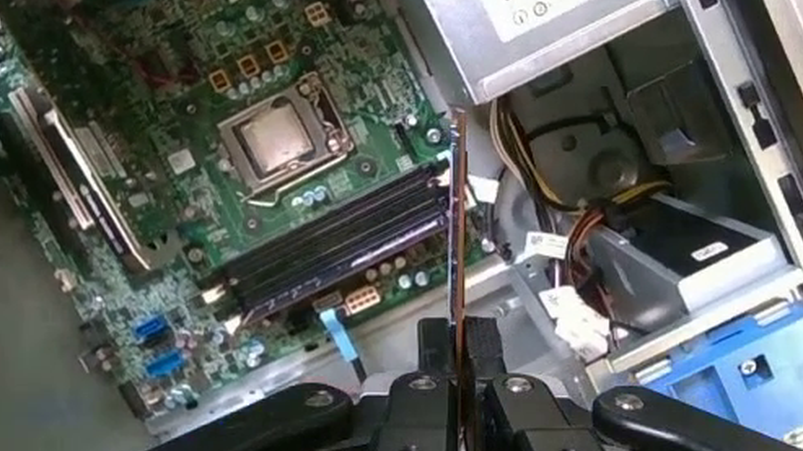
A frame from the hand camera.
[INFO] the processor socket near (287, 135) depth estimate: 370 millimetres
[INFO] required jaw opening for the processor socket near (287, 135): 67 millimetres
